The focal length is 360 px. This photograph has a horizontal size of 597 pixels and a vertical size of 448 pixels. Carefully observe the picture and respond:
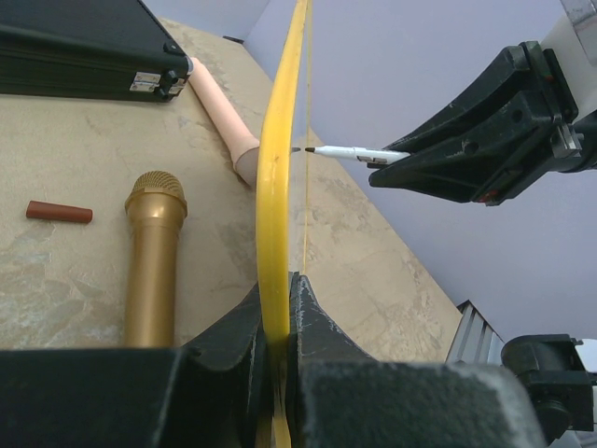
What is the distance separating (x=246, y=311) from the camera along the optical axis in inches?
4.26

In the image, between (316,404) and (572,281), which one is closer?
(316,404)

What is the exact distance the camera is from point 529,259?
1.993 ft

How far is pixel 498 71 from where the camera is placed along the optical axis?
0.733 ft

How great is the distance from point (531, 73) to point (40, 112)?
1.266ft

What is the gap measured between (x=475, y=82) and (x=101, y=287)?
29.5 cm

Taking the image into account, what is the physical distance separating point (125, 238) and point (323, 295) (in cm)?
22.2

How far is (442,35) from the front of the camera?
0.611 m

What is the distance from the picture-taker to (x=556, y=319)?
604mm

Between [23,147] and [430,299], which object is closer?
[23,147]

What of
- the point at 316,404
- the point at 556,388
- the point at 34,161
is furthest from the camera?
the point at 556,388

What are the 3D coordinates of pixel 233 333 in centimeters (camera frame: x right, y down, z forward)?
(-1.8, 2.7, 9.1)

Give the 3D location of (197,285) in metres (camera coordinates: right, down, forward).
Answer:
(-0.094, 0.051, 0.317)

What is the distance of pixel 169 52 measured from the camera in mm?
408

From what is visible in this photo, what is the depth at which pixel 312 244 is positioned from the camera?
47.5cm

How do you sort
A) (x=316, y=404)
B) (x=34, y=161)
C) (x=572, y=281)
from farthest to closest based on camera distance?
(x=572, y=281)
(x=34, y=161)
(x=316, y=404)

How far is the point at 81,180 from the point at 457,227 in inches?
23.02

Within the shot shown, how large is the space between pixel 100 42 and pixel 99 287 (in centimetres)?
23.6

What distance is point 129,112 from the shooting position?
39.9 centimetres

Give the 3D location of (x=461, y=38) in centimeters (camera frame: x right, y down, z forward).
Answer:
(26.0, -31.2, 59.7)

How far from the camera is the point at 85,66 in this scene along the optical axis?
1.104ft

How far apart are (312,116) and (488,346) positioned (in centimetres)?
54.9

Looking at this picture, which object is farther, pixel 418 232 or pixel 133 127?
pixel 418 232
